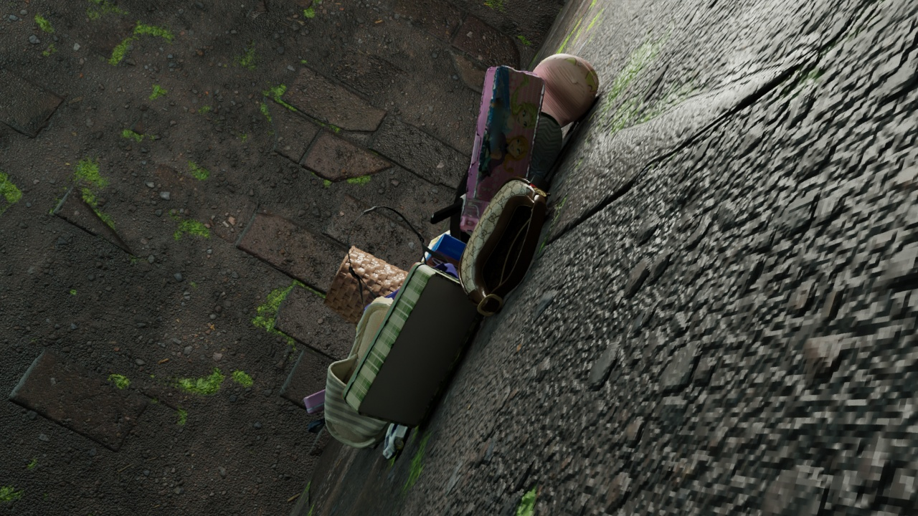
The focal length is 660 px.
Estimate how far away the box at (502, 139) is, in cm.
89.0
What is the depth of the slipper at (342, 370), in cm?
93.7
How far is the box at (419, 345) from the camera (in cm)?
85.1
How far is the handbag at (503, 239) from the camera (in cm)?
78.8
